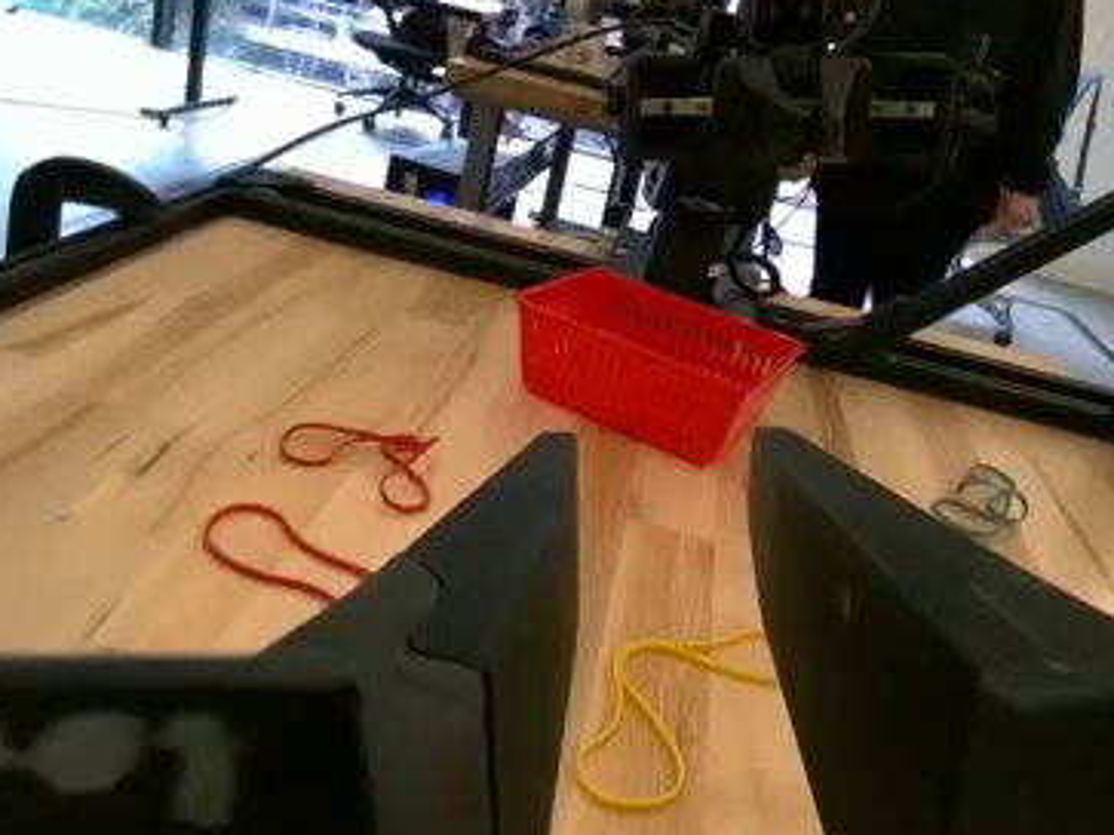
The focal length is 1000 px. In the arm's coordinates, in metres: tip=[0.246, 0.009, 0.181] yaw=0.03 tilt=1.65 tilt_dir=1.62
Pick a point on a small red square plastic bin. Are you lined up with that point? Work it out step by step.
Small red square plastic bin: at (670, 369)
Going straight down, the gripper lands: below the picture
Error right in the picture ≈ 0.064 m
Error up in the picture ≈ 0.417 m
Picture right, in the arm's axes = (cos(yaw), sin(yaw)) = (cos(0.03), sin(0.03)) = (1.000, 0.030)
Picture up, in the arm's axes = (-sin(yaw), cos(yaw)) = (-0.030, 1.000)
Move = error right × picture right + error up × picture up = 0.064 × (1.000, 0.030) + 0.417 × (-0.030, 1.000) = (0.051, 0.419) m
Goal = tip + move = (0.246, 0.009) + (0.051, 0.419) = (0.297, 0.428) m
Distance to move = √(0.051² + 0.419²) = 0.422 m
Lined up (within 0.02 m)? 0.422 ≥ 0.02, so no
